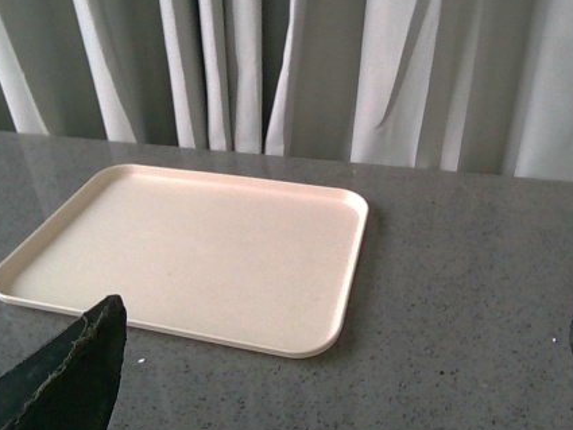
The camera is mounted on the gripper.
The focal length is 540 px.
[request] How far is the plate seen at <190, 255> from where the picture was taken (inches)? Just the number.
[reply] 19.7
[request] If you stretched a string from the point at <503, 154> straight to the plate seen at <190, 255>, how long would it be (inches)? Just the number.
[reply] 14.7
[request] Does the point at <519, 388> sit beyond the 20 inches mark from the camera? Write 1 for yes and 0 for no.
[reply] 0
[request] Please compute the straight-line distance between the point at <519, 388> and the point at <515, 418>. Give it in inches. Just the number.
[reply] 1.0
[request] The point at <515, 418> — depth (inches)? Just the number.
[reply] 13.9
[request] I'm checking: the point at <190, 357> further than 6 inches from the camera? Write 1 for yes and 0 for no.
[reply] 1
